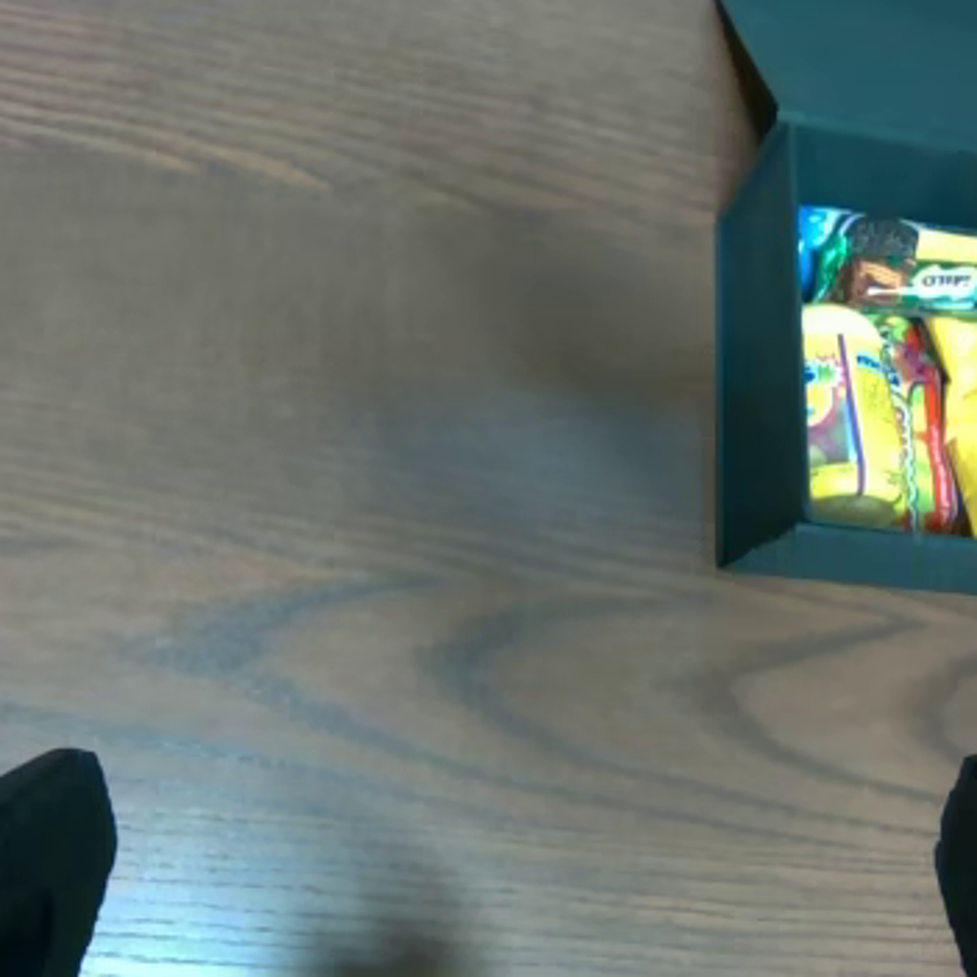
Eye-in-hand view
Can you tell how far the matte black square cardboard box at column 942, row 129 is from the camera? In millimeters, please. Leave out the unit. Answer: 407
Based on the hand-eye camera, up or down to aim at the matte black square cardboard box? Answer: up
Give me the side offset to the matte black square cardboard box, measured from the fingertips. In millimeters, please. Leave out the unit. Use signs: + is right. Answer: 192
